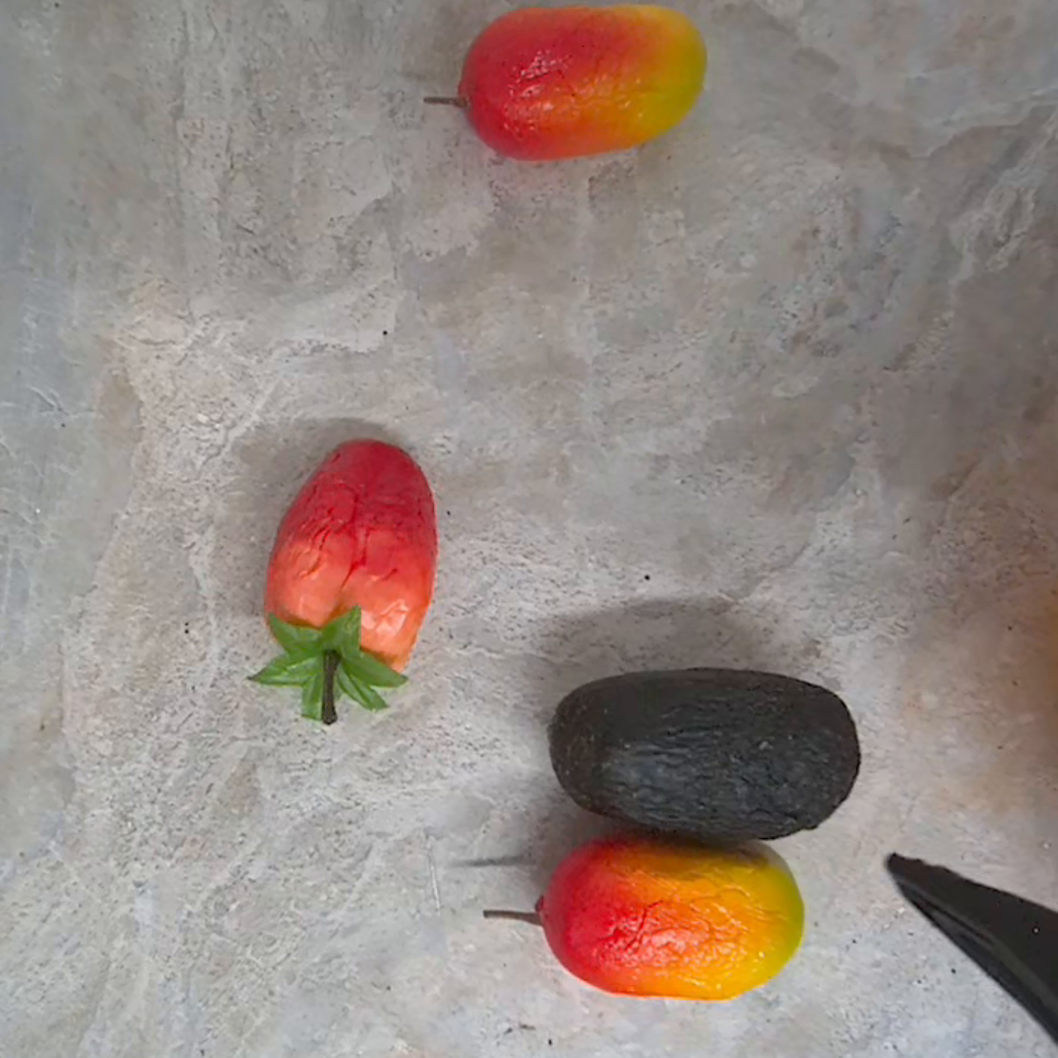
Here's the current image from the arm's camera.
Roughly how long would you say the strawberry is, in inches? Tell me briefly. Roughly 3.2 inches at its longest.
Tell me the actual length of the avocado. Answer in inches. Tell me briefly. 3.6 inches end to end.
how far is the strawberry @ (352, 568) from the avocado @ (708, 752) in real life
Answer in inches. Tell me briefly. My estimate is 4.6 inches.
The strawberry — how wide is it in reality, in inches? Tell me briefly. 1.9 inches
Report the depth value at the strawberry. Answer in inches. Tell me briefly. That's 11.7 inches.
